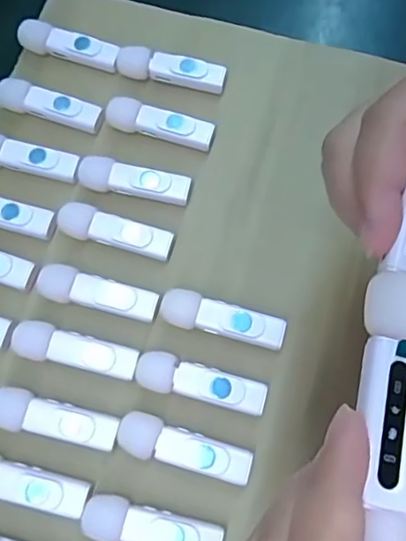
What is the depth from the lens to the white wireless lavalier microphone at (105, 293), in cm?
29.8
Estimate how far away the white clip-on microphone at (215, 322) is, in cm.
29.3
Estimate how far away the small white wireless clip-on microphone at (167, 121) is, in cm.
33.0
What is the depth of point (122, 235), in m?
0.303
